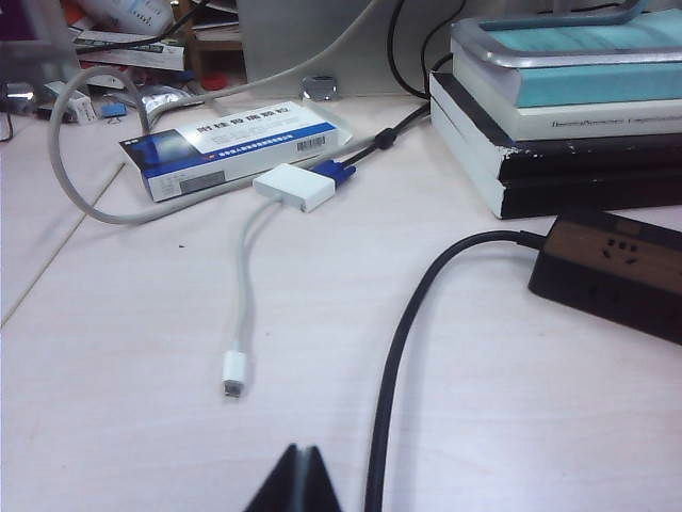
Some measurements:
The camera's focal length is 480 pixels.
Prompt: Estimate the distance between the fingertips and the blue-white box at column 237, row 147. (Unit: inches) Just the number.
Response: 15.5

Prompt: What distance along the pointing axis separates the jaws from the blue connector at column 335, row 171, in inches? Just the number.
Response: 13.7

